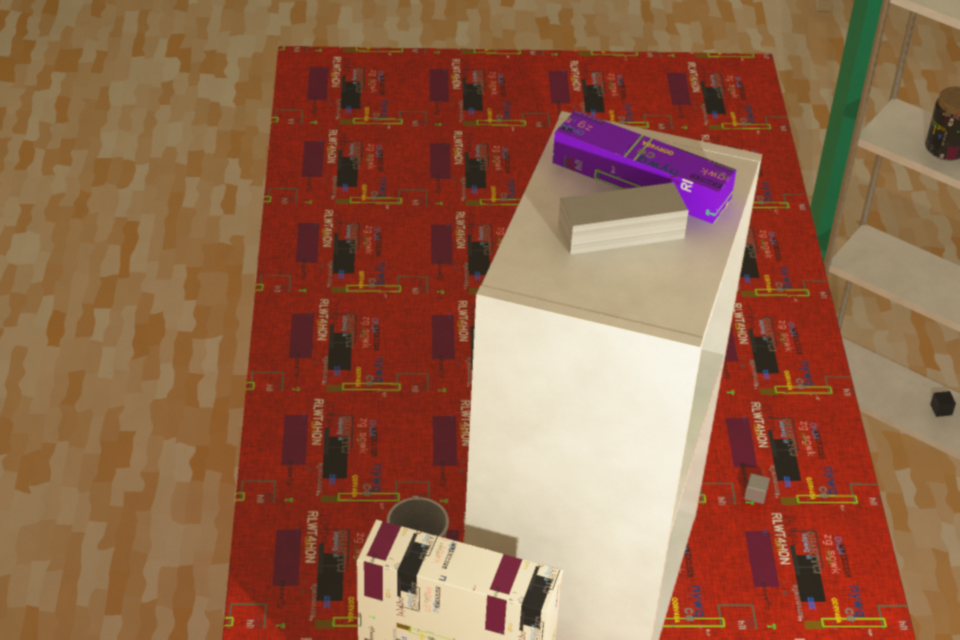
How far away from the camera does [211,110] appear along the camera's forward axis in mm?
4293

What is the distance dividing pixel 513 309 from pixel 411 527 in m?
0.543

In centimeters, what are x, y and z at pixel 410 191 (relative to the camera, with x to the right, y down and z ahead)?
(-10.2, -18.9, 266.7)

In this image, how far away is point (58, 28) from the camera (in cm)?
451.2

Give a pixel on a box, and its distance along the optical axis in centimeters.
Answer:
[642, 163], 176.7 centimeters

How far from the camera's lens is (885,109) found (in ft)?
10.955

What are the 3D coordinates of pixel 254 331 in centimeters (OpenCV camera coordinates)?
(-30.3, 1.5, 244.0)

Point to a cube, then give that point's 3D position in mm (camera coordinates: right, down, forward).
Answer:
(757,488), at (342, 208, 2237)

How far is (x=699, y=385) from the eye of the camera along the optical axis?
199.3cm

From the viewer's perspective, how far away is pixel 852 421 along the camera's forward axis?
2360mm

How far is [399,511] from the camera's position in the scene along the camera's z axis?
2.120 m

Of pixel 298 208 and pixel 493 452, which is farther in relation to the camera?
pixel 298 208

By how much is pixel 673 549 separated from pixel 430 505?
11.85 inches

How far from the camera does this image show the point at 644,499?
179.7 centimetres

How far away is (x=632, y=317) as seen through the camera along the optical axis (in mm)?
1667

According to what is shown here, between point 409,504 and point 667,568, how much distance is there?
317mm

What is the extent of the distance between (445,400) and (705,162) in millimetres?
695

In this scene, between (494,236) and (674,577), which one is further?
(494,236)
